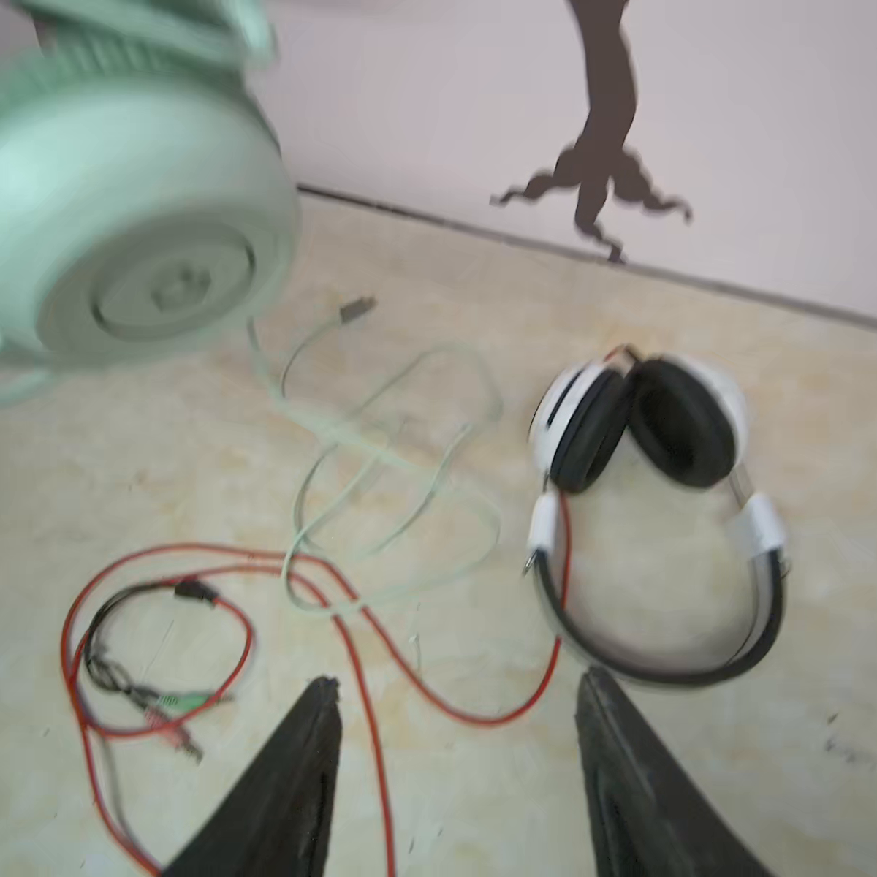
Straight-line distance, gripper fingertips to the white-and-black headset at column 680, row 403 in mm?
306 millimeters
Straight-line distance, gripper fingertips to the mint-green headset at column 109, row 196 in mm?
139 millimeters
